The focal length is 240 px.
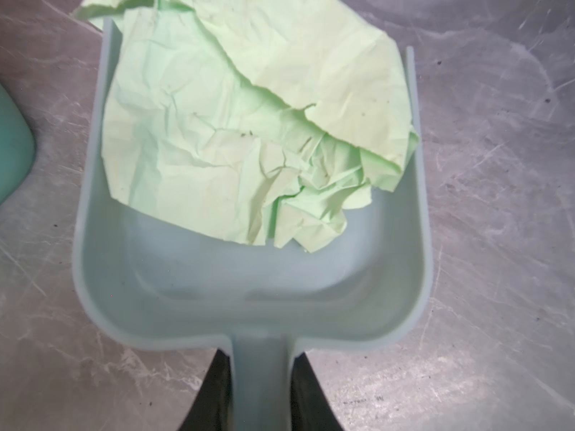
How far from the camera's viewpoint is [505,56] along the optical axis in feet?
0.775

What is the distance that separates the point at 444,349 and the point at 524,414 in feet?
0.186

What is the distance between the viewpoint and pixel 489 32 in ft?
0.790

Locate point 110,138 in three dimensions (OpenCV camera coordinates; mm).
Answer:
(-66, -27, 83)

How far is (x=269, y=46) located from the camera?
3.74 inches

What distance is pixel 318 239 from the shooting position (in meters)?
0.100

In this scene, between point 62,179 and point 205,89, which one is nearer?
point 205,89

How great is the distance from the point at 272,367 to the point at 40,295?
23.0cm

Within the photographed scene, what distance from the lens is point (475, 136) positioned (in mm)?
221

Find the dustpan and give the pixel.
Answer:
(260, 283)

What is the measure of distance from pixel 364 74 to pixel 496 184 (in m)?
0.177

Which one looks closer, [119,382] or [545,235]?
[119,382]

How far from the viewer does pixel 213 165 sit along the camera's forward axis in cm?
9.4

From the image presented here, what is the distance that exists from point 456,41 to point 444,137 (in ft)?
0.301

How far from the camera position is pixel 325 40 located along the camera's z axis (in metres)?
0.099

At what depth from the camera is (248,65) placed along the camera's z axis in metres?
0.094

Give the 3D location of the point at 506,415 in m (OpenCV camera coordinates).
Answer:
(0.144, 0.124, 0.182)

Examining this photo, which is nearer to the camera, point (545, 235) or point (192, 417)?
point (192, 417)
